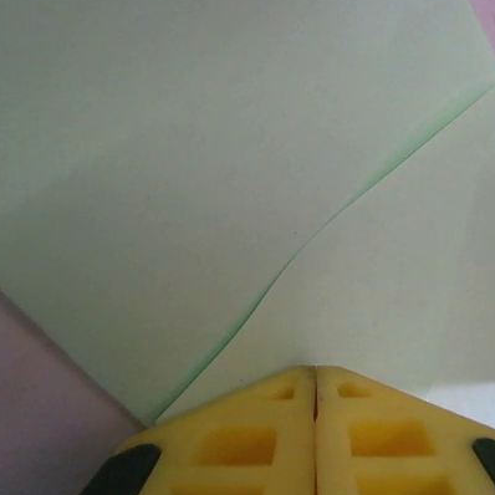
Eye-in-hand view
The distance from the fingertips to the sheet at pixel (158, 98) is 60 mm.
